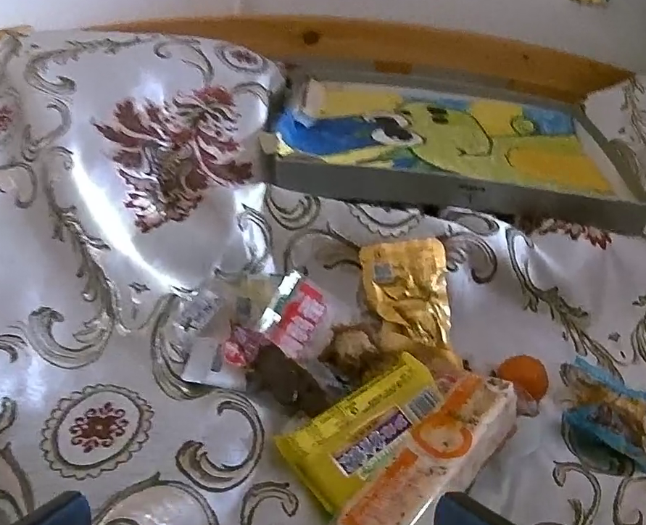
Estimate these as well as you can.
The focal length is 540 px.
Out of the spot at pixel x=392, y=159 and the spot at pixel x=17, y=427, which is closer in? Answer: spot at pixel x=17, y=427
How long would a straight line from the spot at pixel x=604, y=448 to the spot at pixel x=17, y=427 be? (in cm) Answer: 36.0
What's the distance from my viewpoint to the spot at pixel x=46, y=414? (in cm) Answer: 27.0
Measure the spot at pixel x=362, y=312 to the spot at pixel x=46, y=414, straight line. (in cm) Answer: 22.6
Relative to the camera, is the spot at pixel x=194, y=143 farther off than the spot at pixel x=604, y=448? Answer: Yes
